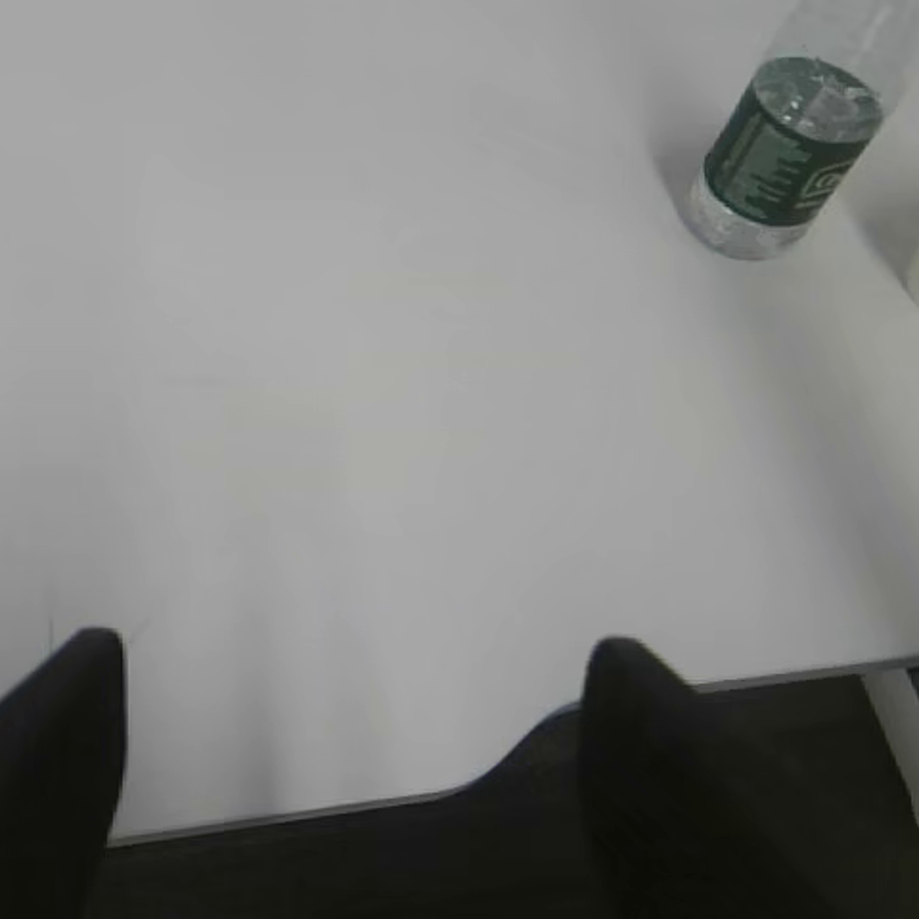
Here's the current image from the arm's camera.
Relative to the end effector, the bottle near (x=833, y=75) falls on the right.
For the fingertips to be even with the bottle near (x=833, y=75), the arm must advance 30.4 cm.
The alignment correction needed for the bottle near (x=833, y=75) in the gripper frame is 19.0 cm right and 6.8 cm up.
